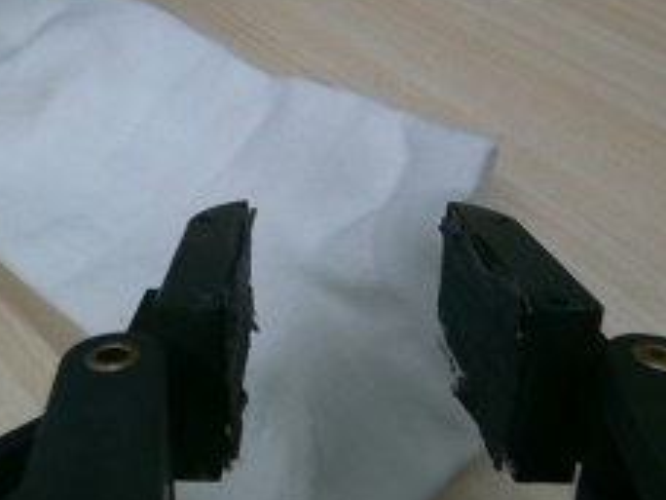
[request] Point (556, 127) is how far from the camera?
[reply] Around 15.8 cm.
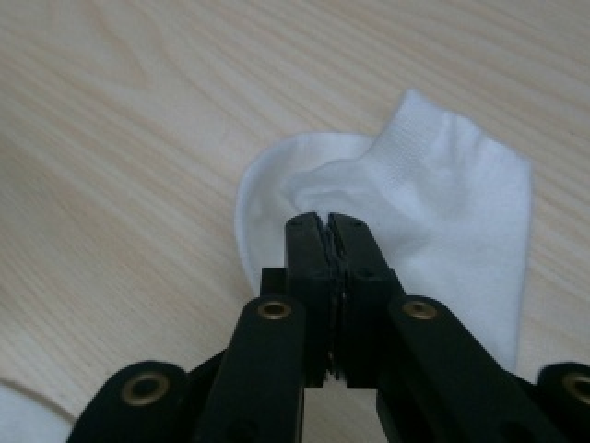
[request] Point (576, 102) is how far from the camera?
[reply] Around 17.2 cm.
